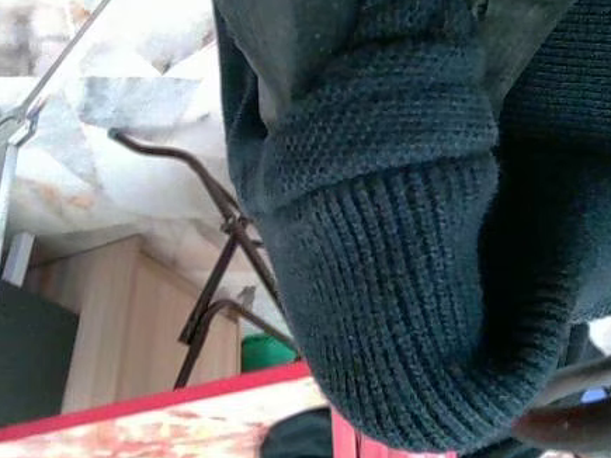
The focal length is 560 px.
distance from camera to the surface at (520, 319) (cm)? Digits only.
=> 6.4
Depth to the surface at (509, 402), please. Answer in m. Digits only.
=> 0.059
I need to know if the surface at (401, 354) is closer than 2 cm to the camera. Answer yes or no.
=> no
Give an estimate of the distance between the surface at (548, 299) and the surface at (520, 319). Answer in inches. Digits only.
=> 0.2
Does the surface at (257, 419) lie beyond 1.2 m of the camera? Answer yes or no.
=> no
